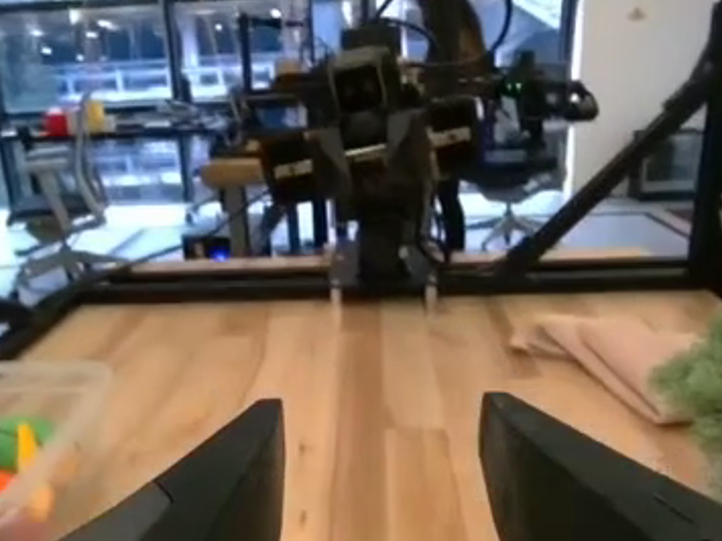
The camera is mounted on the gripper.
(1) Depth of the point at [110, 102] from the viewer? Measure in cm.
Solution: About 458.5cm.
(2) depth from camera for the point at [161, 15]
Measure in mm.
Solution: About 4508mm.
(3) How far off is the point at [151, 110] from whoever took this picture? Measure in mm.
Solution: About 4491mm.
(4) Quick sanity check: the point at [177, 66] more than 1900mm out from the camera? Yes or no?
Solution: Yes.
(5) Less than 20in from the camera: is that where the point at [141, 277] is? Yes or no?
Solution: No.
